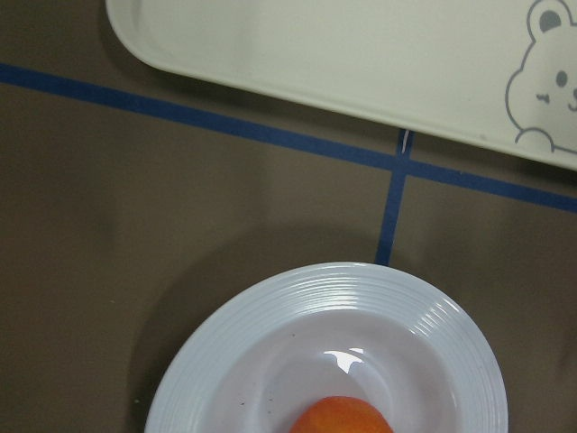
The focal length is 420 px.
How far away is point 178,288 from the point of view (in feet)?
0.824

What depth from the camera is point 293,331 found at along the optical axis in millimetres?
243

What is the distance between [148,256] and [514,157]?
0.249 metres

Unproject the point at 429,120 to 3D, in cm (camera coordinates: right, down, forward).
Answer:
(9.0, -6.3, 27.0)

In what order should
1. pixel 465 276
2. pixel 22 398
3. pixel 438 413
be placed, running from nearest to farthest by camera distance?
pixel 22 398, pixel 438 413, pixel 465 276

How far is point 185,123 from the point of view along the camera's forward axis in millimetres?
246

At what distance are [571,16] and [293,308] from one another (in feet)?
0.902

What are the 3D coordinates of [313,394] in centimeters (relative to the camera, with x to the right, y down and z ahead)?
(1.5, 10.9, 26.1)

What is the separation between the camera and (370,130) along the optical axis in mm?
267

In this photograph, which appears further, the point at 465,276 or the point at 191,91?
the point at 465,276

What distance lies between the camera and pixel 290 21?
250mm

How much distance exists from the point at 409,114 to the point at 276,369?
0.587 feet

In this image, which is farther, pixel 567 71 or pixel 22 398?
pixel 567 71

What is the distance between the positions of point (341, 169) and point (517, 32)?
152 mm

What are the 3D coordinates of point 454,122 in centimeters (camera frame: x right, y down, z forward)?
(10.8, -6.3, 27.4)

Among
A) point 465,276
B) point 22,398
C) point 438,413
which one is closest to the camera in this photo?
point 22,398

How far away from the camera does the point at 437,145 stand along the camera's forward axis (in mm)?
276

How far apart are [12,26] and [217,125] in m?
0.121

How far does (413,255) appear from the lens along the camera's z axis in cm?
27.8

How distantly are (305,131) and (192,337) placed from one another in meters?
0.137

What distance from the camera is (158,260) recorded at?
0.814ft

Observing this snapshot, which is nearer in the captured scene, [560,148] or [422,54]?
[422,54]

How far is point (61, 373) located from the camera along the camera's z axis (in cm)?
24.2
